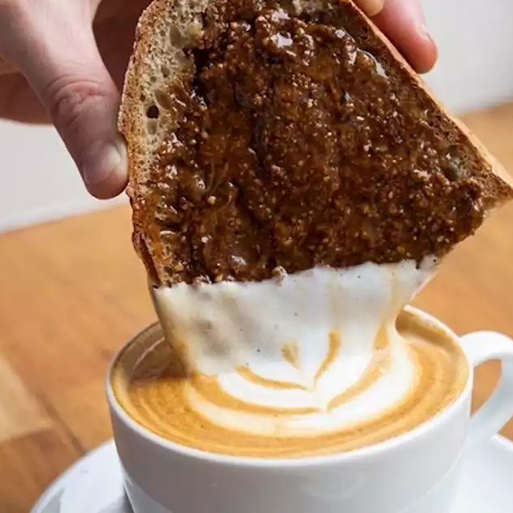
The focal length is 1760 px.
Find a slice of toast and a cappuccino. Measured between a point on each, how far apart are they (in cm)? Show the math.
Slice of toast: at (288, 132), depth ≈ 46.8 cm
Cappuccino: at (293, 402), depth ≈ 46.8 cm
Offset across the image ≈ 7.2 cm
Depth offset = 46.8 - 46.8 = 0.0 cm
Straight-line distance = √(offset across the image² + depth offset²) = √(7.2² + 0.0²) = 7.2 cm
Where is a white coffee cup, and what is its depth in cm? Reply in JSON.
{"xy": [330, 476], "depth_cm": 43.9}
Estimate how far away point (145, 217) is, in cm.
47.0
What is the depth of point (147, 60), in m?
0.468
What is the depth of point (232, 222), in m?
0.475
